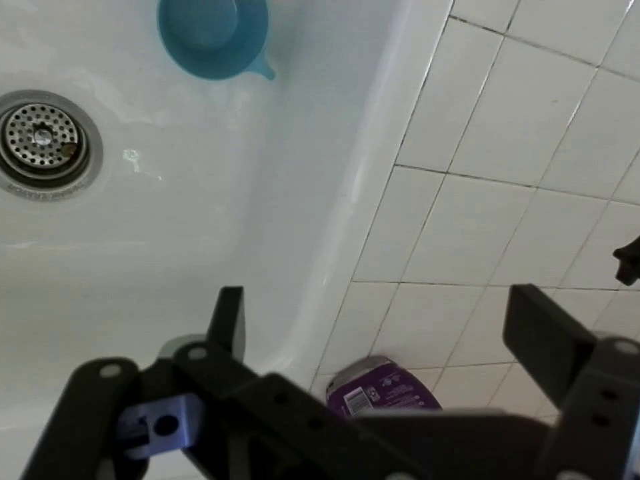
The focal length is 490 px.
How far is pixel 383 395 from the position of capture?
47.3cm

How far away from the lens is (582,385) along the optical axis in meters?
0.10

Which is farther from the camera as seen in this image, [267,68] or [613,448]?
[267,68]

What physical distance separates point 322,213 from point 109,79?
0.805ft

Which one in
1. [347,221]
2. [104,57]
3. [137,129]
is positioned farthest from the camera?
[137,129]

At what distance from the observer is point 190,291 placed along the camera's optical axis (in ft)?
1.83

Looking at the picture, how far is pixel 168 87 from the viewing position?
0.48 meters

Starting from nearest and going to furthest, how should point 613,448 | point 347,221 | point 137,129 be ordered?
point 613,448 < point 347,221 < point 137,129

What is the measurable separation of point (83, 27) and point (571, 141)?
45.6cm

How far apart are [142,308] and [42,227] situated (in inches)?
5.33

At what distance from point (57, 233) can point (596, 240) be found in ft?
1.93

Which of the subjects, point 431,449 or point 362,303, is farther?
point 362,303

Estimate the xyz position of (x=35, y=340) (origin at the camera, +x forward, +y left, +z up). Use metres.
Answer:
(0.438, 0.265, -0.094)

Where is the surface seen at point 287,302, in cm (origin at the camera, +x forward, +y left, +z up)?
(46.5, 3.1, -6.0)

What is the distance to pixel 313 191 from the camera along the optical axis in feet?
1.43

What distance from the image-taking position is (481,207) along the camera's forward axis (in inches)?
18.38

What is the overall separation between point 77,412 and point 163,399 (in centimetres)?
2.1

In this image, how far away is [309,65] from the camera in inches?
17.91

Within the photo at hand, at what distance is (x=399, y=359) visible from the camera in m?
0.53

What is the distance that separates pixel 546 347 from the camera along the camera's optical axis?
0.14 m

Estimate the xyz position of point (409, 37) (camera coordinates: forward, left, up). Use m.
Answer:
(0.357, -0.063, 0.146)

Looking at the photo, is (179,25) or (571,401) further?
(179,25)
